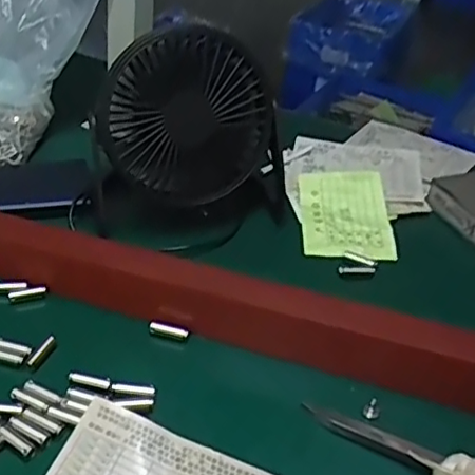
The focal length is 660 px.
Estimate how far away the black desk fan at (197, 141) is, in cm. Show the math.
Opposite edges: (187, 20), (185, 211)
Physical size ≈ 14.0 cm
Size in the image = √((187 - 185)² + (211 - 20)²) = 191 px
Depth = focal length · physical size / size in the image = 660 · 14.0 / 191 = 48.4 cm
